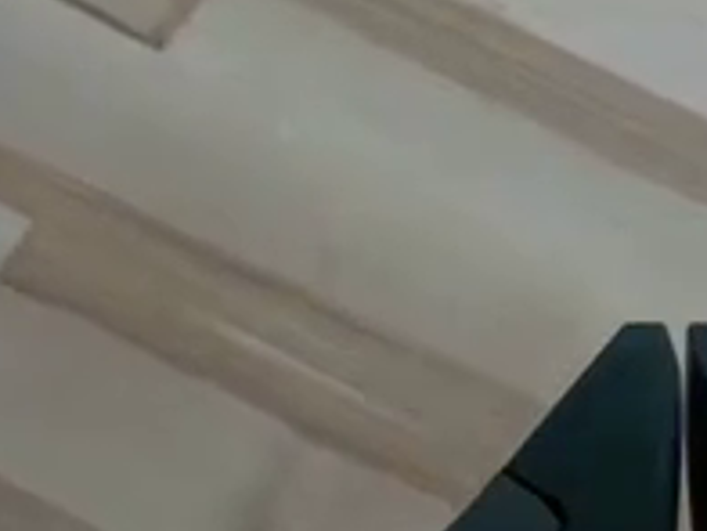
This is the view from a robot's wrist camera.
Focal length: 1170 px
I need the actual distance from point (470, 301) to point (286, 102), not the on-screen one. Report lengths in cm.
5.9
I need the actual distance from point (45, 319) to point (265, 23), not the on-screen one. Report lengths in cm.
7.6
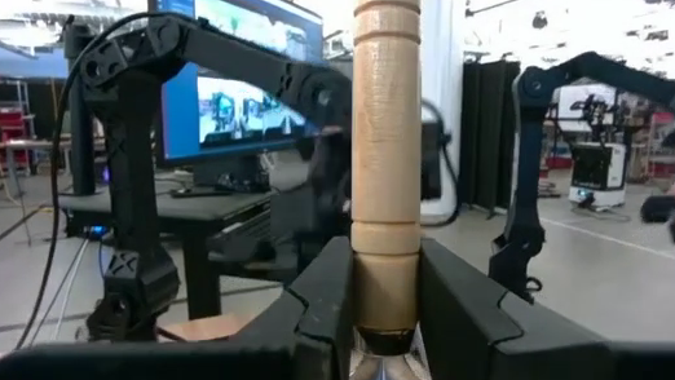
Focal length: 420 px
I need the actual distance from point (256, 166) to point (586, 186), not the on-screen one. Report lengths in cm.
512.0
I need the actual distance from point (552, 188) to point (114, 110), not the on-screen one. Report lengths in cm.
595.0
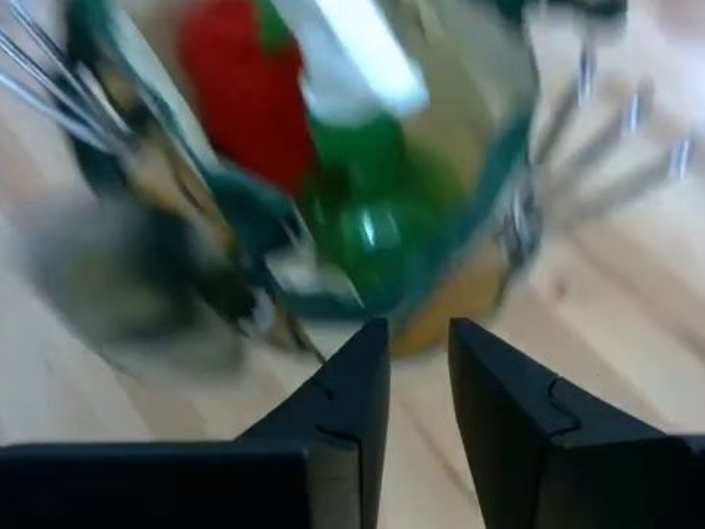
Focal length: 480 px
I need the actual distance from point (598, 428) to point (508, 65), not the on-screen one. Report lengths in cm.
10.9
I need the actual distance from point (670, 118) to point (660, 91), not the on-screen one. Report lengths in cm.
1.8
